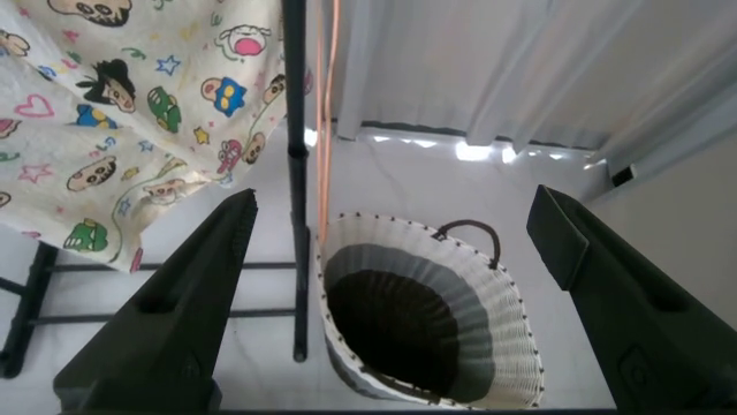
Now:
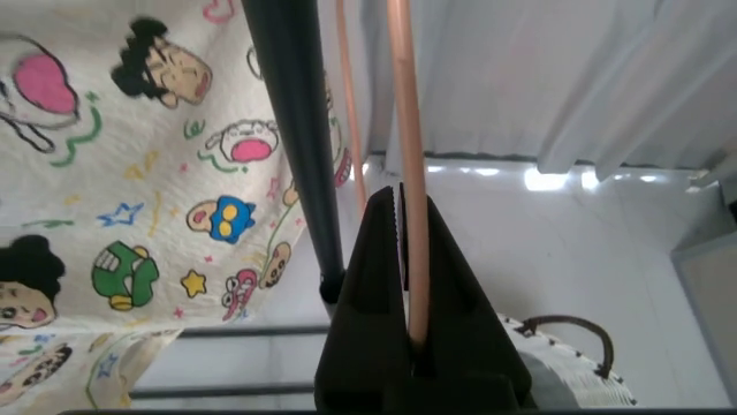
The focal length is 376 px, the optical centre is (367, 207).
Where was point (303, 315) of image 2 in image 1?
[261, 253]
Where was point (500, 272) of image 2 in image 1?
[431, 223]
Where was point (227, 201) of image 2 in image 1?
[228, 82]
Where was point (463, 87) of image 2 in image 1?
[404, 63]
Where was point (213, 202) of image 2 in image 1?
[219, 80]
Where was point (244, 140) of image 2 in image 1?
[244, 38]
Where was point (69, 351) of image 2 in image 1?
[114, 167]
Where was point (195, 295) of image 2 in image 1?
[202, 143]
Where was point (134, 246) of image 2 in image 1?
[169, 94]
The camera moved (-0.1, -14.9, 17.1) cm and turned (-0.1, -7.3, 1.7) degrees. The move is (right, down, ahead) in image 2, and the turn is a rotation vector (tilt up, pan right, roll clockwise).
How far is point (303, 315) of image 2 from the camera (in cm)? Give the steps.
In image 1: (261, 253)
Lens distortion: small
Without the rotation = (261, 253) rotated by (0.1, 7.3, -1.7) degrees = (313, 253)
Parallax in y = 253 - 315 = -62 px
Pixels from centre = 253 - 207 = 46 px
Depth = (focal length * move down - pixels from centre * move ahead) / parallax = (376 * (-14.9) - 46 * 17.1) / (-62) = (-5602.4 - 786.6) / (-62) = -6389 / (-62) = 103.0 cm
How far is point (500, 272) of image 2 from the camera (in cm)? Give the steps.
In image 1: (431, 223)
Lens distortion: small
Without the rotation = (431, 223) rotated by (0.1, 7.3, -1.7) degrees = (482, 220)
Parallax in y = 220 - 272 = -52 px
Pixels from centre = 220 - 207 = 13 px
Depth = (focal length * move down - pixels from centre * move ahead) / parallax = (376 * (-14.9) - 13 * 17.1) / (-52) = (-5602.4 - 222.3) / (-52) = -5824.7 / (-52) = 112.0 cm
